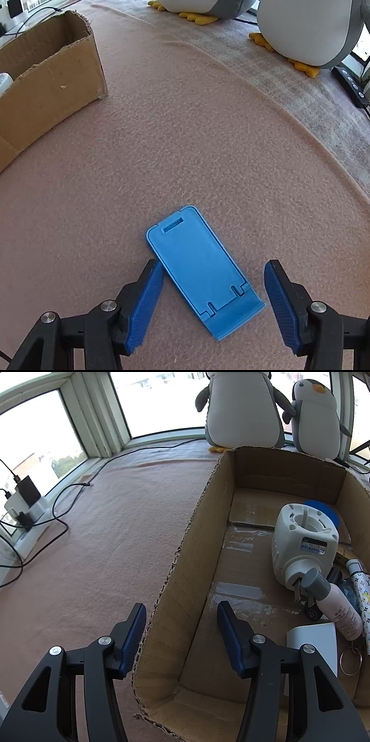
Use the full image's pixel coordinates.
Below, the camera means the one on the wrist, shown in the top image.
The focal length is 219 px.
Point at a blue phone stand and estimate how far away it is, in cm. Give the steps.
Position in the image: (202, 270)
Edge pixels: (178, 289), (228, 253)
Size in the image = sqrt((228 - 178)^2 + (289 - 253)^2) = 62 px
Real size: about 3.6 cm
Depth = focal length * real size / size in the image = 219 * 3.6 / 62 = 12.7 cm
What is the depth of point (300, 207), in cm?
14.8
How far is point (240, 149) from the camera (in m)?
0.158
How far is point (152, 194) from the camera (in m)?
0.139
